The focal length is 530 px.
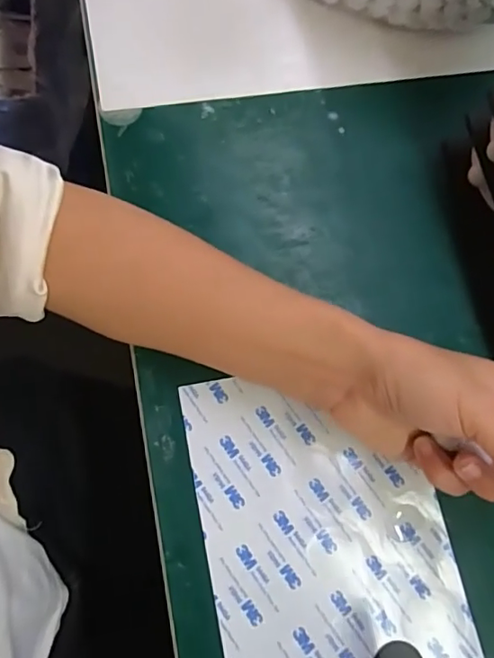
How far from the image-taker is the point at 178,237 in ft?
0.950

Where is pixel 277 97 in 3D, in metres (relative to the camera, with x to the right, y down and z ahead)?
(0.021, -0.170, 0.386)

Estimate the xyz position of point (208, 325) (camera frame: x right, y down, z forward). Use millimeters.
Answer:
(-21, -2, 278)

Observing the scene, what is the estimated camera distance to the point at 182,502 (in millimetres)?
301

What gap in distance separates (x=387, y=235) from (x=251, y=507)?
7.92 inches

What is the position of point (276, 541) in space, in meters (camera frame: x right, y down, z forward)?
(0.016, 0.118, 0.303)

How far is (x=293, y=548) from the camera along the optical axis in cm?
30.3

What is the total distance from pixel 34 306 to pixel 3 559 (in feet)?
0.657

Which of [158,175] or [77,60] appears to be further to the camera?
[77,60]

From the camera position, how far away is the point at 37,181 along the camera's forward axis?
27.6 centimetres

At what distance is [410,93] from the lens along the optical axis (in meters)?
0.407

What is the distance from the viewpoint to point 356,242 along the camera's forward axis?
36.5cm

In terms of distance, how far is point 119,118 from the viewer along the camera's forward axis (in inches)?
14.19

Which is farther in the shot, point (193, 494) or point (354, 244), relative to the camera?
point (354, 244)

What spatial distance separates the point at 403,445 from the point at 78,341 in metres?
0.334

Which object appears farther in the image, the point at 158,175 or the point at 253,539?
the point at 158,175

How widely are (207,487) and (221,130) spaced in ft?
0.779

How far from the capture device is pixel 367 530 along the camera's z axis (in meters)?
0.311

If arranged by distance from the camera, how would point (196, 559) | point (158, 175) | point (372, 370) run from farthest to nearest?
point (158, 175), point (196, 559), point (372, 370)

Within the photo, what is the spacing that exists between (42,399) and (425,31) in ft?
1.494

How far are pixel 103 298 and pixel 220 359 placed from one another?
7.0 centimetres

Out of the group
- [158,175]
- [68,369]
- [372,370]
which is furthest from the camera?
[68,369]

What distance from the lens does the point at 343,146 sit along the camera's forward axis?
0.383m
